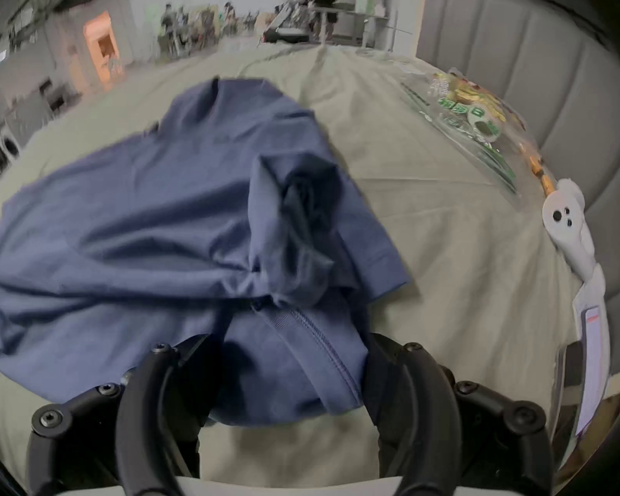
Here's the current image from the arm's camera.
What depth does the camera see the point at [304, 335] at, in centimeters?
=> It's roughly 10.1 cm from the lens.
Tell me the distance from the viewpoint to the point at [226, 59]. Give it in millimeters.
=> 344 mm or so.
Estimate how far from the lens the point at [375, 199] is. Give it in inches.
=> About 6.1 in.
